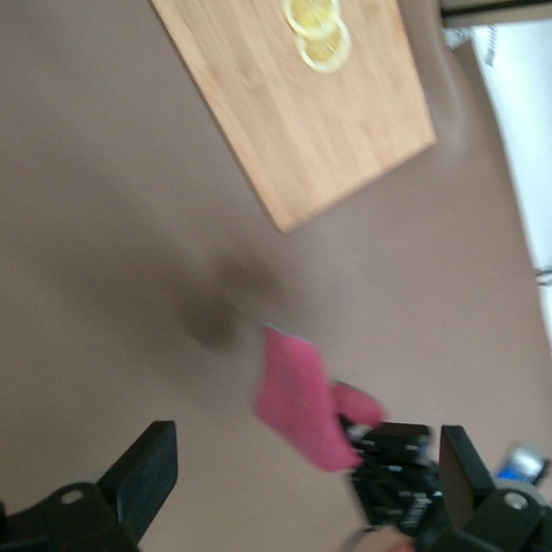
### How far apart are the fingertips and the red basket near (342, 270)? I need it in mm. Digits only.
can't see any red basket

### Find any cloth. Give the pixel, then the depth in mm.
(297, 396), 413 millimeters

